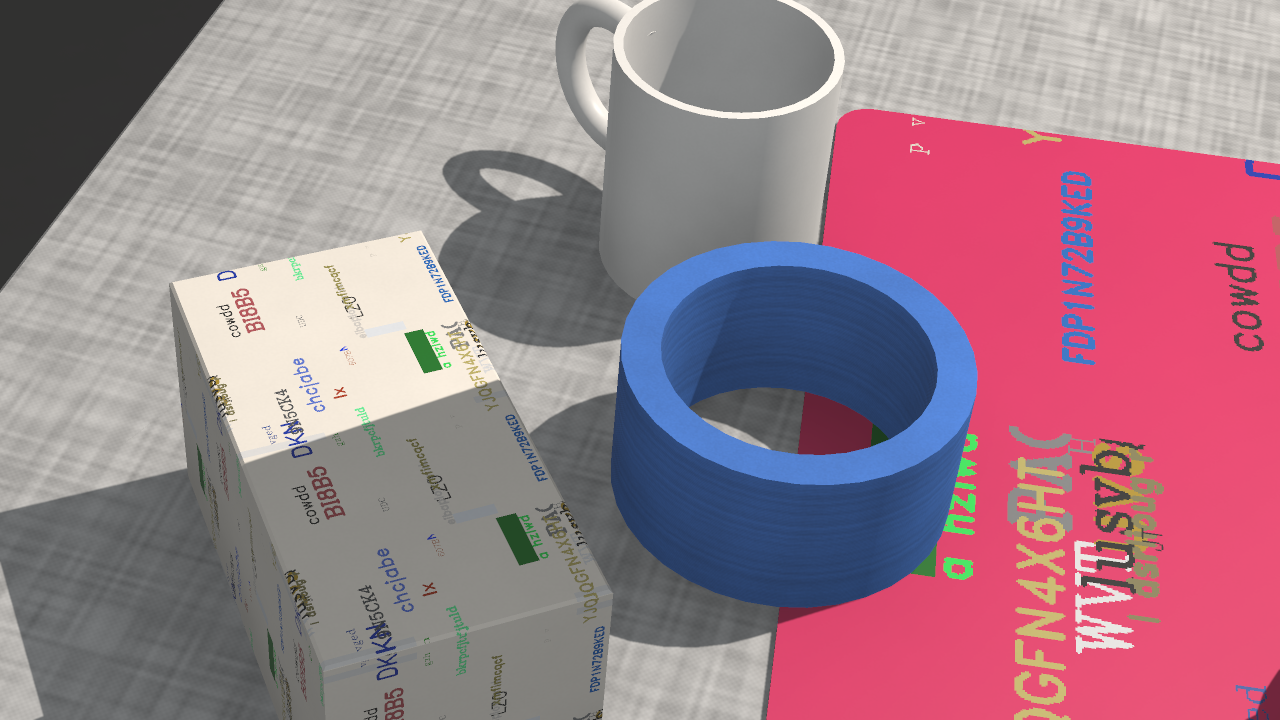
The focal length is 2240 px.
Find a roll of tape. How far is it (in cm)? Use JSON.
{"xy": [776, 499], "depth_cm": 58.1}
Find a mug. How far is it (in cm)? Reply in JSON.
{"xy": [693, 153], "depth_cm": 65.4}
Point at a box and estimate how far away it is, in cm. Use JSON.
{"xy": [381, 496], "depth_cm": 53.2}
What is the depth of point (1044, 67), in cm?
81.0
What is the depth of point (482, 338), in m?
0.684
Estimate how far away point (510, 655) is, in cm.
51.6
